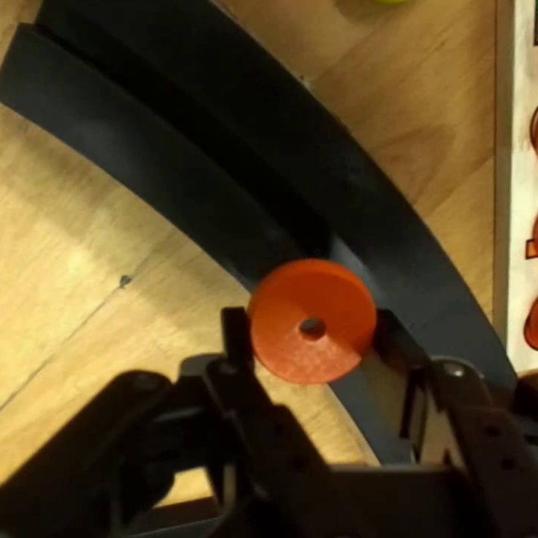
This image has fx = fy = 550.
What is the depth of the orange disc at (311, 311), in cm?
16.3
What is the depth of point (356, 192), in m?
0.19
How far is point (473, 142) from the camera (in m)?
0.23
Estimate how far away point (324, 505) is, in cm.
7.6
